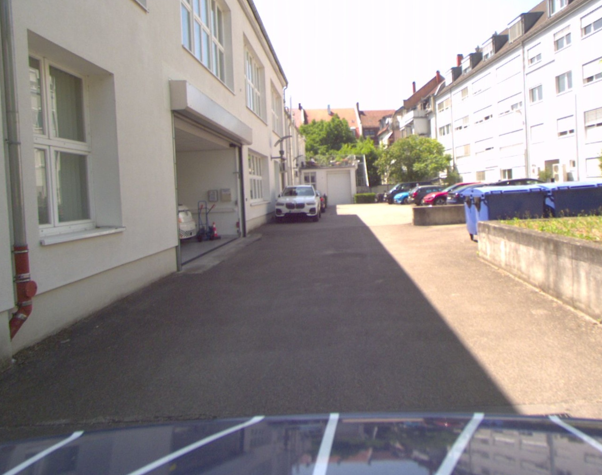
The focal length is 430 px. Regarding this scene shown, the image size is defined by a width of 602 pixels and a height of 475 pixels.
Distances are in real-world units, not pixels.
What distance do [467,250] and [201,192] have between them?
903 cm

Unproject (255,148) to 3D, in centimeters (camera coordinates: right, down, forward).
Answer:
(-181, -356, 1692)

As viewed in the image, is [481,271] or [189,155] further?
[189,155]

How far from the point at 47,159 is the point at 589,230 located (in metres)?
8.04

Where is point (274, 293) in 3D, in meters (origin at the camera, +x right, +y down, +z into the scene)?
(-0.42, 0.88, 7.09)

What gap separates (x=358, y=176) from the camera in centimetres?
4899

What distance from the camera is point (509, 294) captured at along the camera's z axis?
19.7 ft

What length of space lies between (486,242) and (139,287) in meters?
5.92

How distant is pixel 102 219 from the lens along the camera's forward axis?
6467mm

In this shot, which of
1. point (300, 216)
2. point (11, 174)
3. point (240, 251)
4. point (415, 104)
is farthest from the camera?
point (415, 104)

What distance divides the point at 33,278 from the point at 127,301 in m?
2.13

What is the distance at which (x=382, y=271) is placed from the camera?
8.28 metres

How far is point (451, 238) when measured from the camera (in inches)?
475

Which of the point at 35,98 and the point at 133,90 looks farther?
the point at 133,90

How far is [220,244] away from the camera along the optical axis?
14.5m

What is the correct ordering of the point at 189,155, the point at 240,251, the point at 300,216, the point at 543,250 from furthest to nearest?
the point at 300,216, the point at 189,155, the point at 240,251, the point at 543,250

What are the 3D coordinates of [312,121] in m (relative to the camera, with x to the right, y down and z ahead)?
(2.13, -20.98, 75.47)

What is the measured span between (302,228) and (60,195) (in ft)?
37.4

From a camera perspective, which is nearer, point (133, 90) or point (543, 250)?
point (543, 250)

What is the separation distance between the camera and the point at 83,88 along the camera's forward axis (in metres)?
6.29

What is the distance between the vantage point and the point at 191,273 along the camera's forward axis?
930 centimetres

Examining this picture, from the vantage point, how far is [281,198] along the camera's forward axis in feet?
65.7

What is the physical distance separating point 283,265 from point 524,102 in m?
31.8
